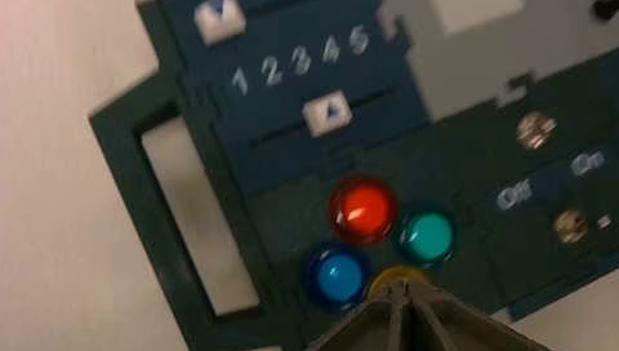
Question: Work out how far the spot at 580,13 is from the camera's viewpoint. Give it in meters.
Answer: approximately 0.295 meters

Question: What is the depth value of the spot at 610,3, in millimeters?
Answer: approximately 294 millimeters

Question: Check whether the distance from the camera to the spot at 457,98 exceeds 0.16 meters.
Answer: yes

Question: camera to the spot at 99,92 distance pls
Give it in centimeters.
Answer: approximately 32.8 centimeters

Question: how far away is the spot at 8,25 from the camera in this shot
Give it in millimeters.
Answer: approximately 319 millimeters

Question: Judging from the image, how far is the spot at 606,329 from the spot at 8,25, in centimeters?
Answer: approximately 40.5 centimeters

